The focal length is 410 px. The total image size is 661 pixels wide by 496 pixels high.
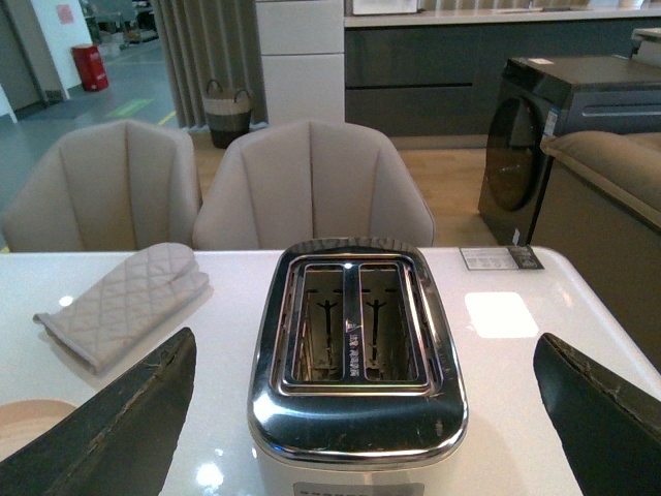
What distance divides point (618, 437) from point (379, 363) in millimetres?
420

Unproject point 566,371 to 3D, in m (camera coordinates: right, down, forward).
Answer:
(0.051, 0.025, 0.087)

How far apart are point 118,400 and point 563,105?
1.826 meters

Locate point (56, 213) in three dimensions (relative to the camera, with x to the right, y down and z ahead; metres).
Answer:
(-0.642, -0.092, 0.953)

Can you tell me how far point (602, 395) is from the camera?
7.8 cm

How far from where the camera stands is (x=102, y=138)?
3.128ft

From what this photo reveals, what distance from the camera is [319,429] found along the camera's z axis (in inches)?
10.23

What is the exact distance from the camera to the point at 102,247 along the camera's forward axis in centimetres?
101.2

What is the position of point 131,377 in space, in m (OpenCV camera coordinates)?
(-0.039, 0.024, 0.079)

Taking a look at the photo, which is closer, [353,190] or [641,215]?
[353,190]

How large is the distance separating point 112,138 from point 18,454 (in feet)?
3.447

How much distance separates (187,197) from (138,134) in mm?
216

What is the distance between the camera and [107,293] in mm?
629

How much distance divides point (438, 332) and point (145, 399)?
0.929 ft

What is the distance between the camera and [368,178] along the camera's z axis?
0.898m

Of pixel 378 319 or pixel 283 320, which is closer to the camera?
pixel 283 320

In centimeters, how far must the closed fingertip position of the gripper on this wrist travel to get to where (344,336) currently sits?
22.7

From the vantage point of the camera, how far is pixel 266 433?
26.1cm

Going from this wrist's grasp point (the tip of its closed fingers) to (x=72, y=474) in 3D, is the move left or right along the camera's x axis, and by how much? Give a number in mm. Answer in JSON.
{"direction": "left", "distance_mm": 45}

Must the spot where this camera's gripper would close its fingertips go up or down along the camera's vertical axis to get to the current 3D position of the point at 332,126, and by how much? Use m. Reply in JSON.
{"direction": "up", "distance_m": 0.299}

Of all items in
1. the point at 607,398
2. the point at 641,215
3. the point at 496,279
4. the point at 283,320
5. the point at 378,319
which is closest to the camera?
the point at 607,398

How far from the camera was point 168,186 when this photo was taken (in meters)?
0.926

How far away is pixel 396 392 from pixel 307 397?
2.38 inches

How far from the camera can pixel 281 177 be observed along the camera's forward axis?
89.7cm

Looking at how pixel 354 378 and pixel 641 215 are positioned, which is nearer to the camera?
pixel 354 378

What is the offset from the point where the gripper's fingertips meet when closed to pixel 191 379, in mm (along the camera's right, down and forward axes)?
(-41, 8, -2)

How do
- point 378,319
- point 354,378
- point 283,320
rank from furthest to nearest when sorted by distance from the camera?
1. point 378,319
2. point 283,320
3. point 354,378
